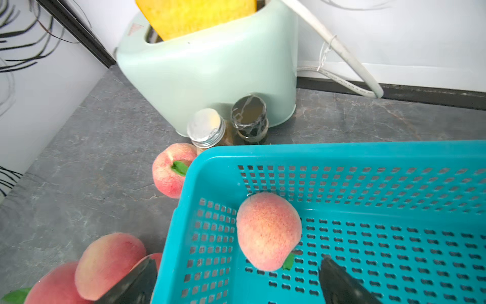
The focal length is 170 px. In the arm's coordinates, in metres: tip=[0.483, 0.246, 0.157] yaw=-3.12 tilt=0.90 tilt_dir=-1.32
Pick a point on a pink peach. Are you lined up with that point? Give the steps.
Pink peach: pixel (269, 226)
Where the gripper would land, going straight down: (261, 239)
Offset right in the picture ≈ 0.009 m
Offset up in the picture ≈ 0.012 m
Picture right, in the arm's axes = (cos(yaw), sin(yaw)) = (cos(-3.12), sin(-3.12)) = (-1.000, -0.022)
Picture up, in the arm's axes = (-sin(yaw), cos(yaw)) = (0.022, -1.000)
Move = offset right × picture right + offset up × picture up = 0.009 × (-1.000, -0.022) + 0.012 × (0.022, -1.000) = (-0.009, -0.012) m
Goal = tip + move = (0.483, 0.246) + (-0.009, -0.012) = (0.474, 0.234) m
Distance to move = √((-0.009)² + (-0.012)²) = 0.015 m
Lined up (within 0.02 m)? 0.015 < 0.02, so yes
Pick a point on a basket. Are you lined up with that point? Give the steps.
Basket: pixel (388, 203)
Where the gripper would land, going straight down: (261, 239)
Offset right in the picture ≈ 0.136 m
Offset up in the picture ≈ 0.035 m
Picture right, in the arm's axes = (cos(yaw), sin(yaw)) = (cos(-3.12), sin(-3.12)) = (-1.000, -0.022)
Picture up, in the arm's axes = (-sin(yaw), cos(yaw)) = (0.022, -1.000)
Move = offset right × picture right + offset up × picture up = 0.136 × (-1.000, -0.022) + 0.035 × (0.022, -1.000) = (-0.135, -0.038) m
Goal = tip + move = (0.483, 0.246) + (-0.135, -0.038) = (0.348, 0.208) m
Distance to move = √((-0.135)² + (-0.038)²) = 0.140 m
Lined up (within 0.02 m)? 0.140 ≥ 0.02, so no
